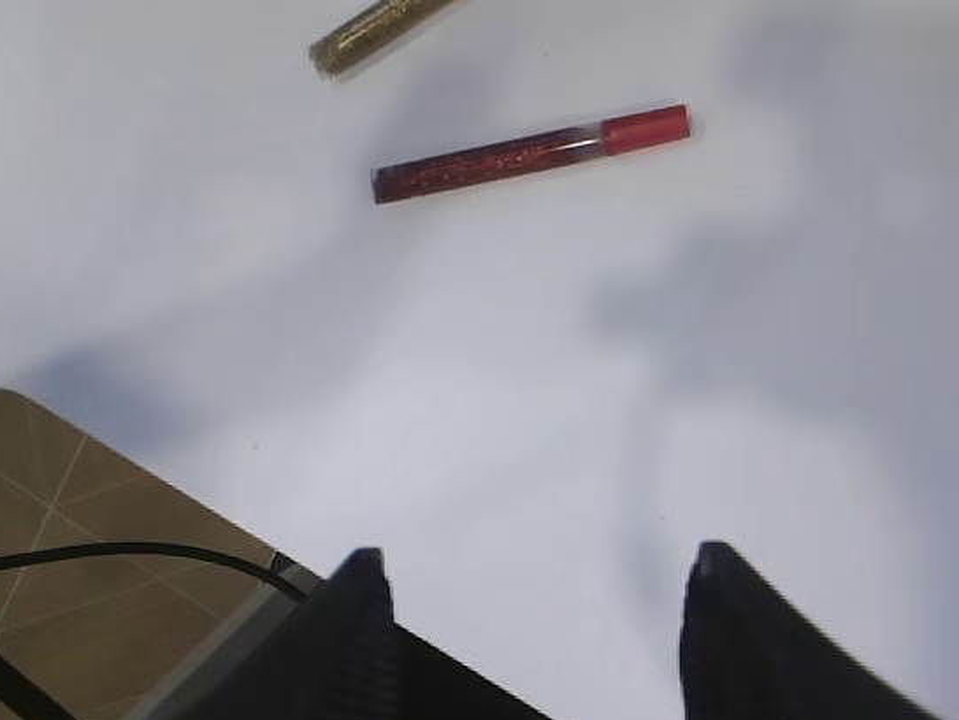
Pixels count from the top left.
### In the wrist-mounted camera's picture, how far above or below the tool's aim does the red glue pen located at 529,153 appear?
1.6 centimetres up

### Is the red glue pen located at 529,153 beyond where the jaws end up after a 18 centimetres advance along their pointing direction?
yes

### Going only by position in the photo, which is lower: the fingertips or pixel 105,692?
pixel 105,692

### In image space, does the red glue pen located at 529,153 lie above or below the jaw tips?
above

